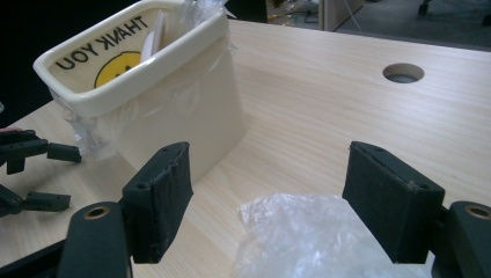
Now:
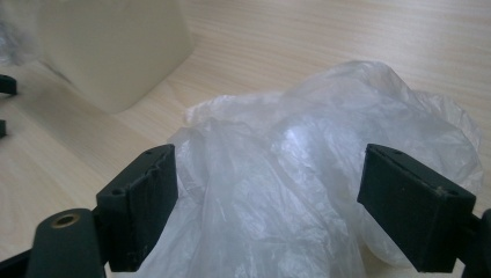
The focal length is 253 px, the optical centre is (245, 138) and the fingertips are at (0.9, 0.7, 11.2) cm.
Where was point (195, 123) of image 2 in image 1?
[251, 223]
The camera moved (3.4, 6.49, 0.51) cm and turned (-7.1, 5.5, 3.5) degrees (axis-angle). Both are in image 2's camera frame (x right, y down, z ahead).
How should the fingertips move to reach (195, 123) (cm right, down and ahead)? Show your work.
Match in image 1: (251, 223)
Lens distortion: small
With the camera's turn undone = (251, 223) rotated by (7.1, -5.5, -3.5) degrees = (231, 190)
Disparity in y = 190 - 123 = 67 px
Pixels from centre = 190 - 138 = 52 px
Depth = (focal length * move down - pixels from centre * move ahead) / disparity = (253 * 6.49 - 52 * 0.51) / 67 = (1641.97 - 26.52) / 67 = 1615.45 / 67 = 24.1 cm
Right of the camera = (x - centre x) * depth / focal length = (195 - 245) * 24.1 / 253 = -4.8 cm
Down from the camera = (y - centre y) * depth / focal length = (123 - 138) * 24.1 / 253 = -1.4 cm
From the fingertips = (right, down, depth) - fingertips = (-4.8, -1.4, 24.1) - (0.9, 0.7, 11.2) = (-5.7, -2.1, 12.9) cm
Between the fingers? no
